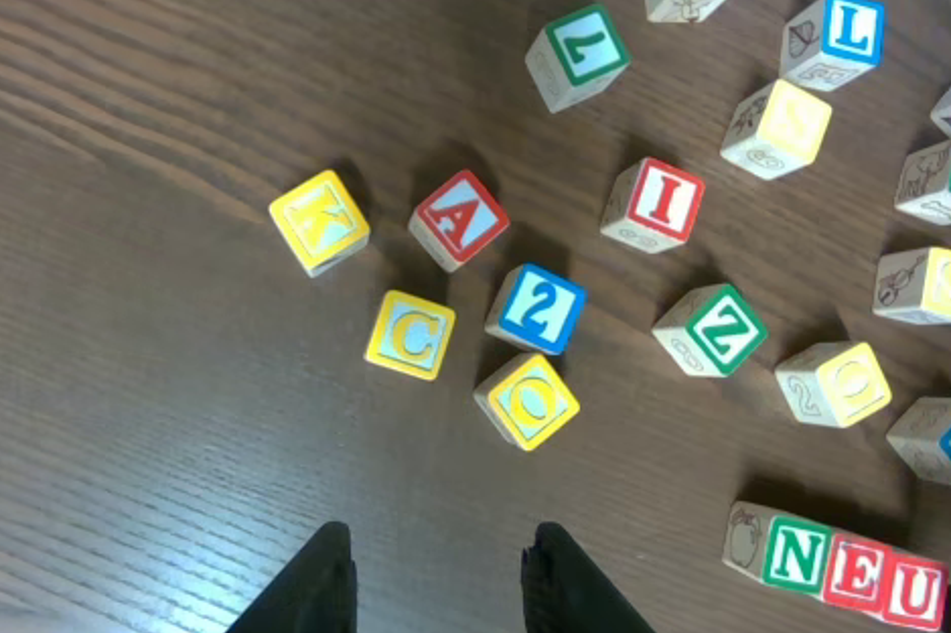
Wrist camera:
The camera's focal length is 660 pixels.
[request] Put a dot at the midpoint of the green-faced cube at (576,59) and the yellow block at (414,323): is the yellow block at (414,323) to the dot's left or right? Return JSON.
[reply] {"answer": "left"}
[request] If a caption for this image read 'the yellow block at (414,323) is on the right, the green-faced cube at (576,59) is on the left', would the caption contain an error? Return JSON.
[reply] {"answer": "yes"}
